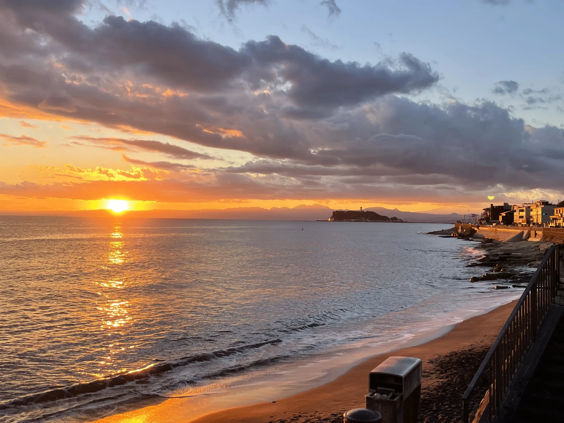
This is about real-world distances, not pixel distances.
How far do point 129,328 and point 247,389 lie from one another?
10359mm

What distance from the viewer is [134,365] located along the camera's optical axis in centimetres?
1408

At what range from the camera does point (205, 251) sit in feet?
247

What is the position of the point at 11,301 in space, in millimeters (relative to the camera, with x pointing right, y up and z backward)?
(-17552, -5856, -27172)

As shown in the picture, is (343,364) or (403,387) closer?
(403,387)

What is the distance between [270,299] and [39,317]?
13.4 m

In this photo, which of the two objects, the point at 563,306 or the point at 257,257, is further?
the point at 257,257

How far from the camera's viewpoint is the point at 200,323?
2069 cm

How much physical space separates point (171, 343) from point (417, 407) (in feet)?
45.0

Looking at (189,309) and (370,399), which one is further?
(189,309)

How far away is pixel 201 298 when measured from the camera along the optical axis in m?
28.5

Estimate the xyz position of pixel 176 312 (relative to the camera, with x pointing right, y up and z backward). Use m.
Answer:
(-5.94, -5.70, -23.53)

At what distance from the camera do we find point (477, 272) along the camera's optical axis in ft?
144

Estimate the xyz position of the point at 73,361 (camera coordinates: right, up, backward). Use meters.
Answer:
(-7.27, -5.23, -14.62)

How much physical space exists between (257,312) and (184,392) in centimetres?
1167

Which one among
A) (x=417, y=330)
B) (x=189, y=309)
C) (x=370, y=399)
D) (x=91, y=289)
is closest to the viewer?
(x=370, y=399)

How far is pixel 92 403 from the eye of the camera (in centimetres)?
1114

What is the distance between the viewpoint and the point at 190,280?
126 ft

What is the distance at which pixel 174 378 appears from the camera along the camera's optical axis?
42.8 feet

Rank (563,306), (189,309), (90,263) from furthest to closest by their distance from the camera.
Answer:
(90,263)
(189,309)
(563,306)

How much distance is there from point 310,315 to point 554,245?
15.1 metres

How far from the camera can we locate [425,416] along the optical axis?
8.17 m

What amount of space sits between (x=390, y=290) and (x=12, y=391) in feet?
87.6
